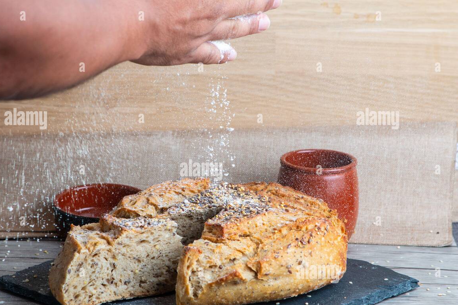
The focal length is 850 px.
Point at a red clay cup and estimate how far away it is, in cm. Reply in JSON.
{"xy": [325, 180], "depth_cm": 77.3}
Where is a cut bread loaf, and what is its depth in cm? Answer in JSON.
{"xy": [214, 250], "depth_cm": 66.0}
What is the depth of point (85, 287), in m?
0.665
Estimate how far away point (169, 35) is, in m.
0.590
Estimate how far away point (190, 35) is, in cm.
60.7
